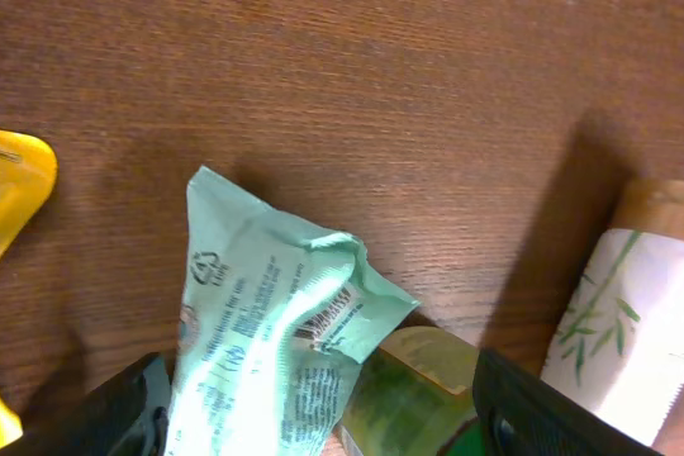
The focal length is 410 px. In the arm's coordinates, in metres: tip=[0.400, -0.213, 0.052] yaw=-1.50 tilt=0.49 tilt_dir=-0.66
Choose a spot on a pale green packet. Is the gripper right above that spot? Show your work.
Pale green packet: at (293, 309)
Spot straight below the gripper: (293, 338)
Gap right in the picture ~ 0.000 m
Gap up in the picture ~ 0.008 m
Picture right, in the arm's axes = (cos(yaw), sin(yaw)) = (cos(-1.50), sin(-1.50)) = (0.071, -0.997)
Picture up, in the arm's axes = (-sin(yaw), cos(yaw)) = (0.997, 0.071)
Move = gap right * picture right + gap up * picture up = 0.000 * (0.071, -0.997) + 0.008 * (0.997, 0.071) = (0.008, 0.001) m
New position = tip + move = (0.400, -0.213) + (0.008, 0.001) = (0.408, -0.212) m
Distance to move = sqrt(0.008**2 + 0.001**2) = 0.008 m
Lined up (within 0.02 m)? 0.008 < 0.02, so yes
